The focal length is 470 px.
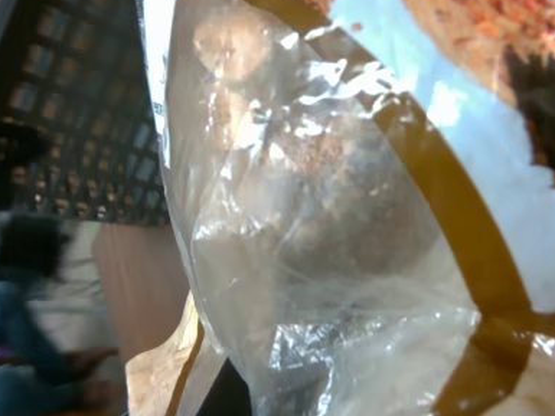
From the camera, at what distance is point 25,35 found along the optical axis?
419mm

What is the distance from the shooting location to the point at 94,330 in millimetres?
2477

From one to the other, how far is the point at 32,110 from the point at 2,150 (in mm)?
158

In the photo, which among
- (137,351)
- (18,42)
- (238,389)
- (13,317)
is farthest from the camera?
(13,317)

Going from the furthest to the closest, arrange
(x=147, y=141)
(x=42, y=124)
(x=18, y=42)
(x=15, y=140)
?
(x=147, y=141), (x=42, y=124), (x=18, y=42), (x=15, y=140)

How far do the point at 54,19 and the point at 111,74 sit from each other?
6.8cm

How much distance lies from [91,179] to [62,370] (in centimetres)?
163.9

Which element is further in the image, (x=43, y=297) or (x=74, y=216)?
(x=43, y=297)

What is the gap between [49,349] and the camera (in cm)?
187.4

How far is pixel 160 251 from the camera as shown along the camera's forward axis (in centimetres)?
67.3

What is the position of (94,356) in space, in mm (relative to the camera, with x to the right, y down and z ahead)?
(-746, 608, 1998)

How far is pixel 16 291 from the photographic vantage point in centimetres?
188.9

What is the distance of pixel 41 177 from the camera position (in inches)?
19.14

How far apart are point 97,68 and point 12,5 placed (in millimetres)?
85

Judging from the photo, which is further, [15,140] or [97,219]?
[97,219]

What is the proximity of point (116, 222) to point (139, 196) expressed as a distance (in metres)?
0.041

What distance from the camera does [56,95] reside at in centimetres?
45.6

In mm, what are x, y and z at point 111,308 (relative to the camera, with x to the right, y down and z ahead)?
(-257, 157, 756)

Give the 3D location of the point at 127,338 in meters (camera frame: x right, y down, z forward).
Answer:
(-0.210, 0.185, 0.686)

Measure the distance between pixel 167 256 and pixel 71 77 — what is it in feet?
0.911

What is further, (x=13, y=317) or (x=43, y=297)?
(x=43, y=297)

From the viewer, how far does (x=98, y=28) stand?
1.449 feet

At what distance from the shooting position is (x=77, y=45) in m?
0.442
